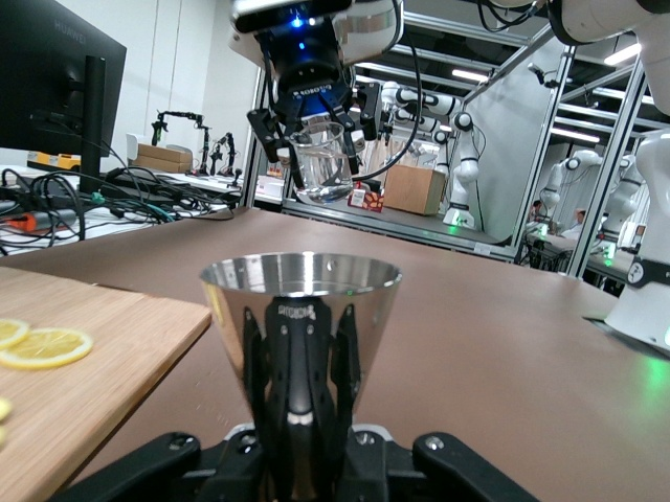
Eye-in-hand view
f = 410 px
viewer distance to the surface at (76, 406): 25 centimetres.
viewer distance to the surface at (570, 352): 60 centimetres.
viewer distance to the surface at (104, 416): 25 centimetres.
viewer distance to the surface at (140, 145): 242 centimetres.
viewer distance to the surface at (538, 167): 201 centimetres.
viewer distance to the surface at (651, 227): 73 centimetres.
